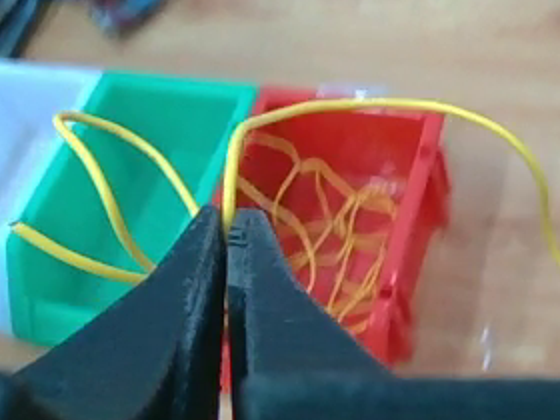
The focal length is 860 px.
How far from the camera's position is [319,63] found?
25.60 inches

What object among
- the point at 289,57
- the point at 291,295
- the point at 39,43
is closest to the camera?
the point at 291,295

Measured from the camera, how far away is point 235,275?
0.11 m

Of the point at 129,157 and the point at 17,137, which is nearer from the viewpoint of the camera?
the point at 129,157

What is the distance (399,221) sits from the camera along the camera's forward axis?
0.47 meters

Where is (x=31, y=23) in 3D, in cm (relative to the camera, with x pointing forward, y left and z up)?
(74.9, 22.1, 16.7)

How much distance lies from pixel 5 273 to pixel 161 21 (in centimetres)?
28.6

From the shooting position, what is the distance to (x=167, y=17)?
72.8 centimetres

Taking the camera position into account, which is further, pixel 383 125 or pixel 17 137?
pixel 17 137

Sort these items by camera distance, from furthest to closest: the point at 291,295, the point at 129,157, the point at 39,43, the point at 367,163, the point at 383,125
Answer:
the point at 39,43, the point at 129,157, the point at 367,163, the point at 383,125, the point at 291,295

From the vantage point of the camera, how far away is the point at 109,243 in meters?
0.59

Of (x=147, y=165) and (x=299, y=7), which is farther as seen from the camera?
(x=299, y=7)

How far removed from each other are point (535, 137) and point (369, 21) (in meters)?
0.17

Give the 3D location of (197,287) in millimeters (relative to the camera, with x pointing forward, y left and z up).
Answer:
(105, 10, -9)

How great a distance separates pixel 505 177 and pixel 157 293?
47.8cm

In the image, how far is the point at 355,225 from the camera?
554 millimetres

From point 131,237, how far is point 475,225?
0.23 m

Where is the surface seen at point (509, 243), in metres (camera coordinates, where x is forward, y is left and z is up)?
(0.527, -0.139, -0.019)

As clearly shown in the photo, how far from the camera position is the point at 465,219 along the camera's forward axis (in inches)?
21.40

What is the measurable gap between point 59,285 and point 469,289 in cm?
25.9

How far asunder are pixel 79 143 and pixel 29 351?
0.465 ft

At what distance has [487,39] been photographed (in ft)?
2.03

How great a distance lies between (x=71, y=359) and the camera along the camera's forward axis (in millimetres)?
85
